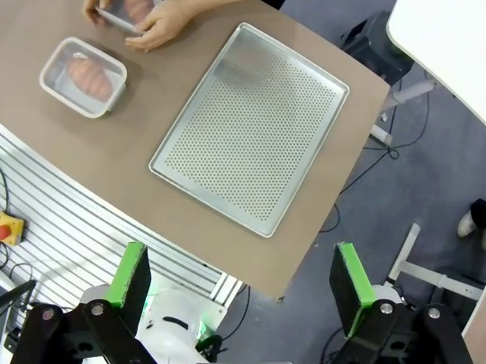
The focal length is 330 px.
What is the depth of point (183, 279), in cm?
80.7
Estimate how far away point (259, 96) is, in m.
0.73
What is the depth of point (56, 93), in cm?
61.9
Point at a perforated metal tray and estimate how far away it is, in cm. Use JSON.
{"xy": [252, 126], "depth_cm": 71.9}
